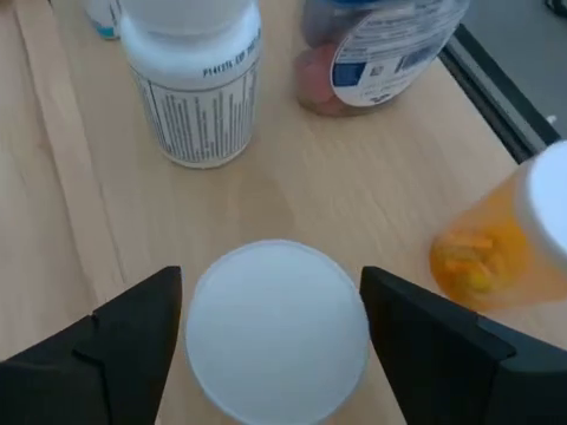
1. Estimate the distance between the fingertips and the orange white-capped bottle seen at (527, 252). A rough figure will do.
3 inches
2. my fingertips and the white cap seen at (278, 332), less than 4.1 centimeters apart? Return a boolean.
true
